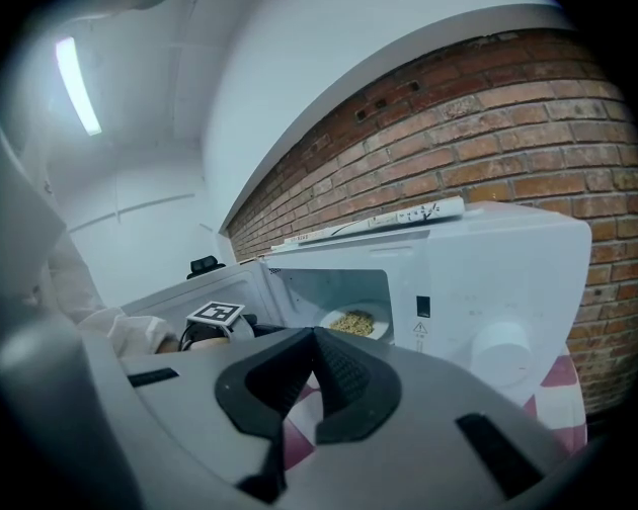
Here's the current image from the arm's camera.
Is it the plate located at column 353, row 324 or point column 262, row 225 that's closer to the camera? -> the plate located at column 353, row 324
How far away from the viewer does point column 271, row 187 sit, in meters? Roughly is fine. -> 0.89m
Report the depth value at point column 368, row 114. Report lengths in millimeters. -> 379mm
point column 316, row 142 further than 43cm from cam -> yes
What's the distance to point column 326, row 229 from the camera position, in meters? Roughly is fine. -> 0.20m
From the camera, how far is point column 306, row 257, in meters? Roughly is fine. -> 0.21m
